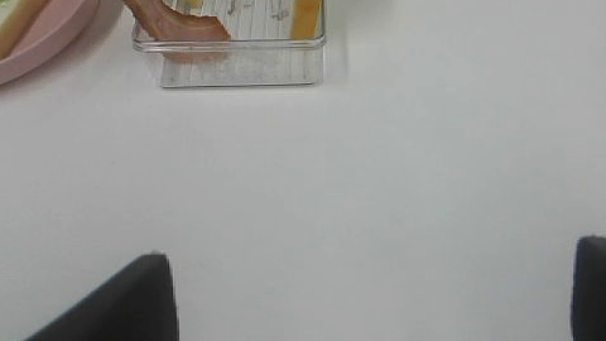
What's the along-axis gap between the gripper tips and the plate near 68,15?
Approximately 37.1 cm.
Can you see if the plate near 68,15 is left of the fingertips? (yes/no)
Yes.
